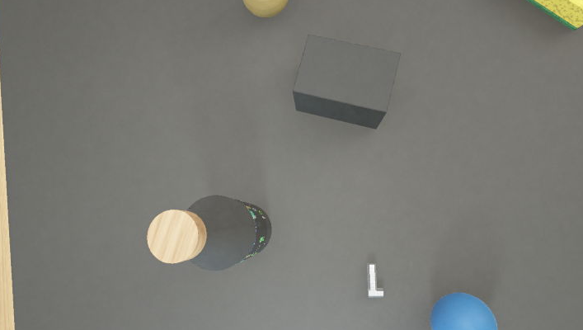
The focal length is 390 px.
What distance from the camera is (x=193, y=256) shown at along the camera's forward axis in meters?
0.23

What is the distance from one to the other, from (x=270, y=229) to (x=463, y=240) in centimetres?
21.0

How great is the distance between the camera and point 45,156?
1.561 ft

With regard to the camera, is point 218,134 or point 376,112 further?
point 218,134

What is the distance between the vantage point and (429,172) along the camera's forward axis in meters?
0.44

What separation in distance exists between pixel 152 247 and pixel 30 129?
380 millimetres

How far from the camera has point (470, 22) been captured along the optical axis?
465 millimetres

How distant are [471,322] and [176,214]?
294mm

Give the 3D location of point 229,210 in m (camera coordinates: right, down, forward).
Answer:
(-0.047, 0.035, 0.293)

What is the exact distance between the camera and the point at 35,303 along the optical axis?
449mm

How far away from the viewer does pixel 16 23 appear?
0.51m

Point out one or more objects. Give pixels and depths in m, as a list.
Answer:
- bottle (210,233): 0.244 m
- ball (463,325): 0.363 m
- hex key (373,282): 0.421 m

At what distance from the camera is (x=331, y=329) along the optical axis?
1.392 feet

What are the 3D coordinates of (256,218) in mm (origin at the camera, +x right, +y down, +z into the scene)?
(-32, 47, 345)

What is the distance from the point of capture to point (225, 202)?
0.30m

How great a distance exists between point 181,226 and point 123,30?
38.0cm

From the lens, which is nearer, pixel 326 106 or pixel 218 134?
pixel 326 106
